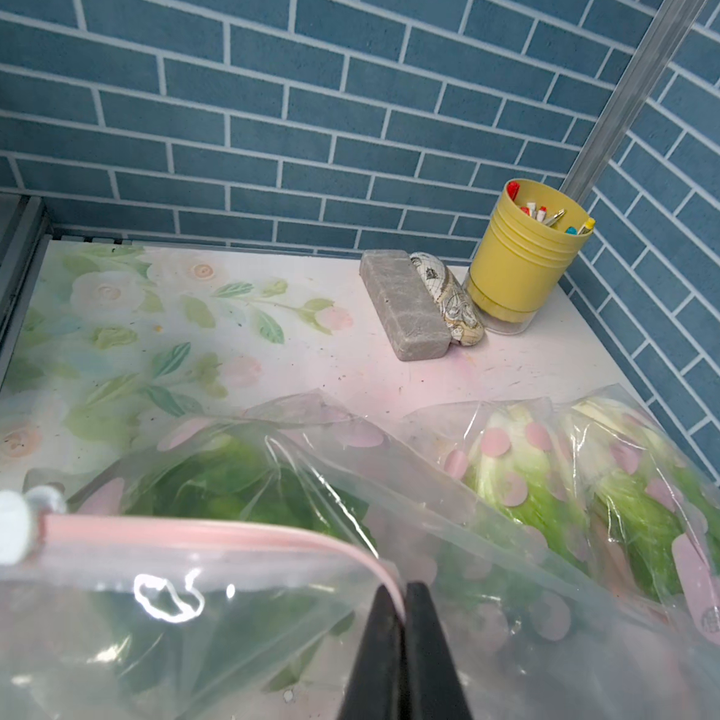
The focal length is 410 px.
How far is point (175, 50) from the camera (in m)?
0.423
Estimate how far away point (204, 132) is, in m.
0.485
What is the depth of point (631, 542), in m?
0.335
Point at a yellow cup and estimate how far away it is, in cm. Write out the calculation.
Location: (524, 258)
Edge pixels: (485, 232), (556, 282)
Apparent size = √((556 - 485)² + (282 - 232)²) = 87 px
Actual size ≈ 10.6 cm
Distance from the camera = focal length × actual size / apparent size = 410 × 10.6 / 87 = 50.0 cm
